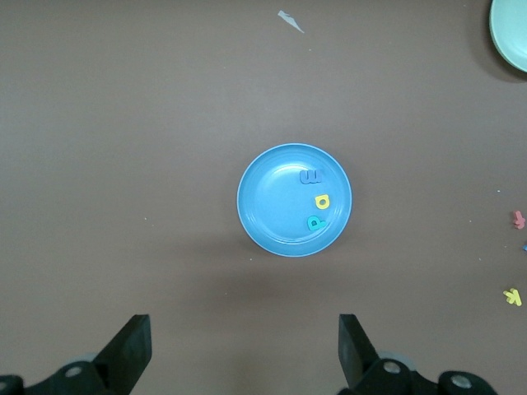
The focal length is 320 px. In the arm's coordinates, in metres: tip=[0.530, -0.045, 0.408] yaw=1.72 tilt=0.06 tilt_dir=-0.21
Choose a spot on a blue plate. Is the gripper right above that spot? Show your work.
Blue plate: pixel (268, 198)
Going straight down, the gripper lands at: (265, 203)
Offset right in the image ~ 0.005 m
Offset up in the image ~ 0.008 m
Image right, in the arm's axes = (cos(yaw), sin(yaw)) = (cos(1.72), sin(1.72)) = (-0.149, 0.989)
Image up, in the arm's axes = (-sin(yaw), cos(yaw)) = (-0.989, -0.149)
Move = offset right * image right + offset up * image up = 0.005 * (-0.149, 0.989) + 0.008 * (-0.989, -0.149) = (-0.009, 0.004) m
Goal = tip + move = (0.530, -0.045) + (-0.009, 0.004) = (0.521, -0.041) m
Length of the move = sqrt((-0.009)**2 + 0.004**2) = 0.010 m
Lined up (within 0.02 m)? 0.010 < 0.02, so yes
